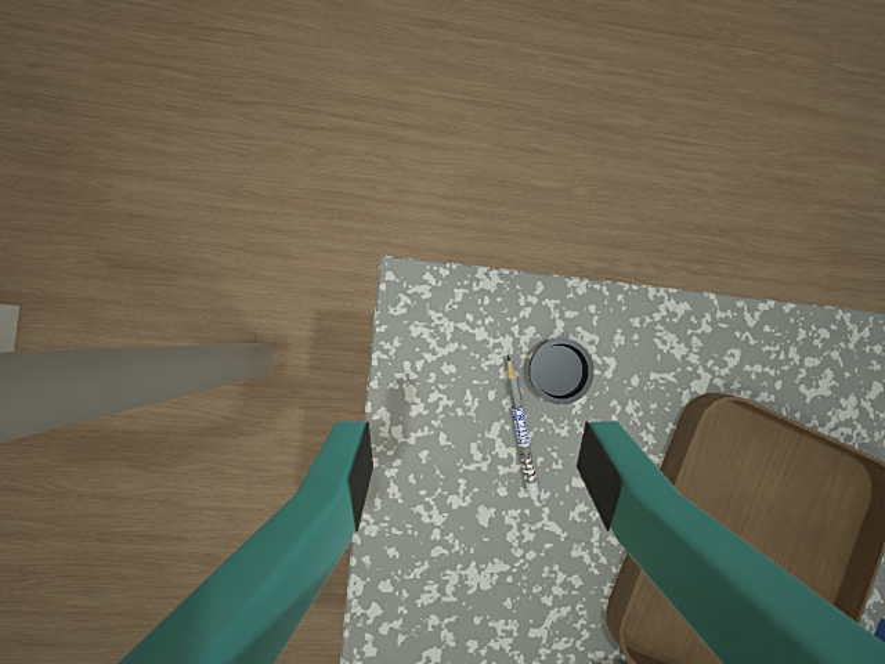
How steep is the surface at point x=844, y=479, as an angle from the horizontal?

0°

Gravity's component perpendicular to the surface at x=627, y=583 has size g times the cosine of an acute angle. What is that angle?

89°

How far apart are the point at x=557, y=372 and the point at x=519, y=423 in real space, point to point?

5.1 cm

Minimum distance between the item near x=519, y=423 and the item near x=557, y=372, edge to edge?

0.9 cm

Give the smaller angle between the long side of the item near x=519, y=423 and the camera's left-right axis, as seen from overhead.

80°

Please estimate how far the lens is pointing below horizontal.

85°

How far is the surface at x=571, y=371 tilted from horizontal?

0°

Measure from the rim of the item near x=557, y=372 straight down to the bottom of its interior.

0.7 cm

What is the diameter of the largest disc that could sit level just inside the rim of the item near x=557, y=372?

4.3 cm

